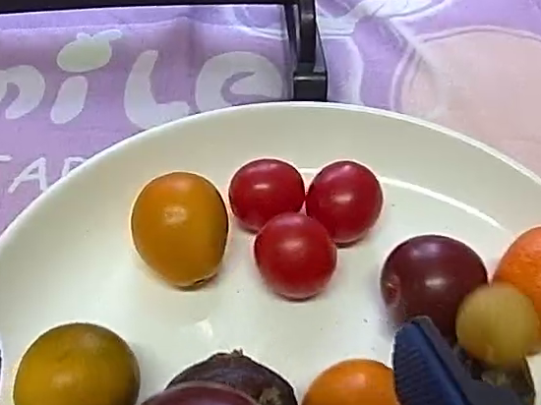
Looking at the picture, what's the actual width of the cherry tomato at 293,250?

1.1 inches

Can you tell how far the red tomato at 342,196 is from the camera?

9.1 inches

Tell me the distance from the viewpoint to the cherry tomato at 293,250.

8.4 inches

